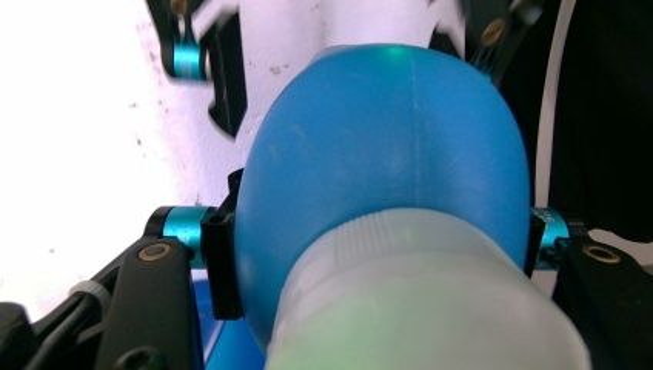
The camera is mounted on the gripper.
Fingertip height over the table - 0.20 metres
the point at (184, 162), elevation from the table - 0.00 metres
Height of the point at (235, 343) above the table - 0.10 metres
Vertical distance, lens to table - 0.30 metres
